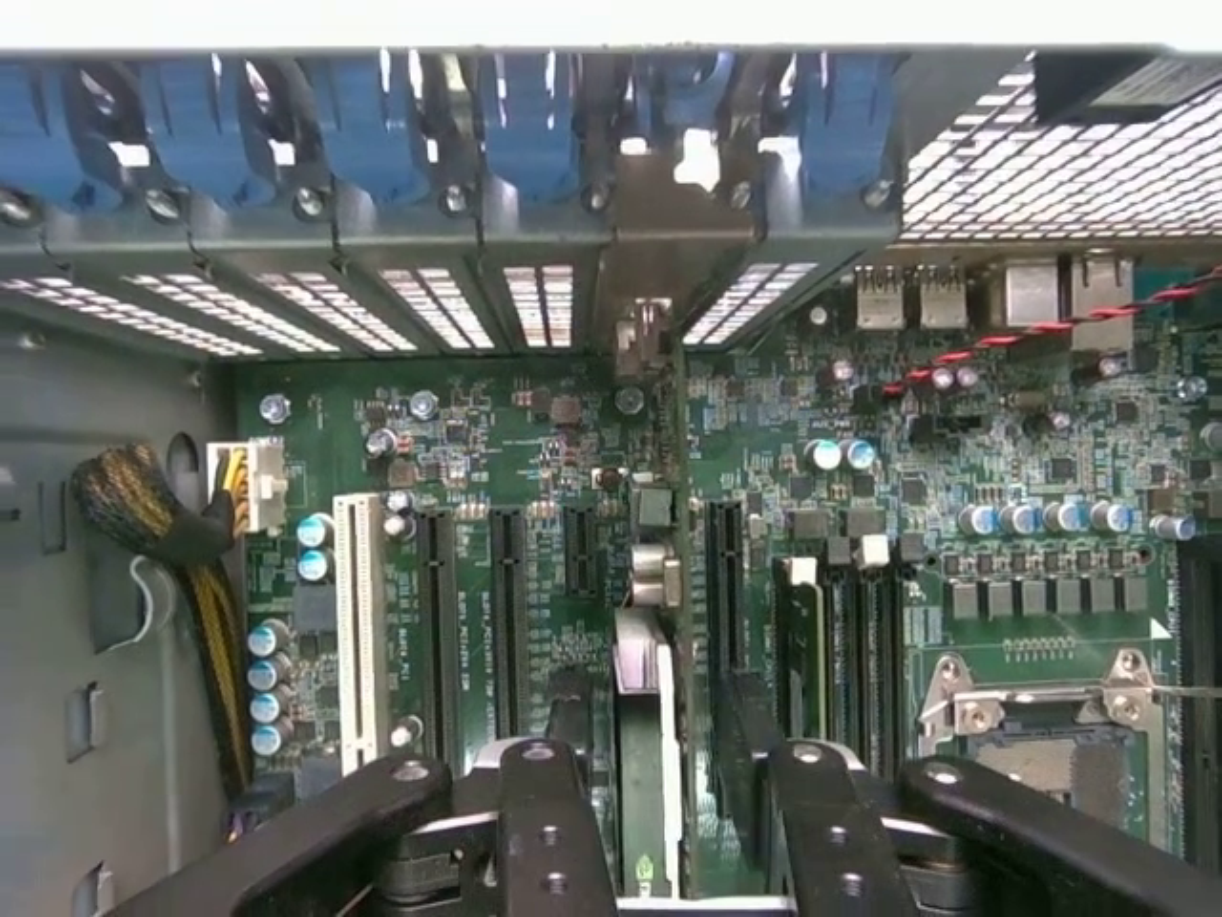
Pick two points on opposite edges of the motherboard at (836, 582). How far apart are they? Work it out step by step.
Actual span ≈ 27.4 cm
Opposite edges: (249, 610), (1180, 566)
Span in pixels = √((1180 − 249)² + (610 − 566)²) = 932 px
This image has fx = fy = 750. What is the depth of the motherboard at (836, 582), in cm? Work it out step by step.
Distance from the camera = focal length × actual span ÷ span in pixels = 750 × 27.4 ÷ 932 = 22.0 cm
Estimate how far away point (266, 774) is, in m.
0.207
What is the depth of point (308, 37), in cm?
6.5
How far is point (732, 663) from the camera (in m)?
0.214
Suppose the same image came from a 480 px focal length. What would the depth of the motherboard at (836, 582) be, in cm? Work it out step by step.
Distance from the camera = focal length × actual span ÷ span in pixels = 480 × 27.4 ÷ 932 = 14.1 cm
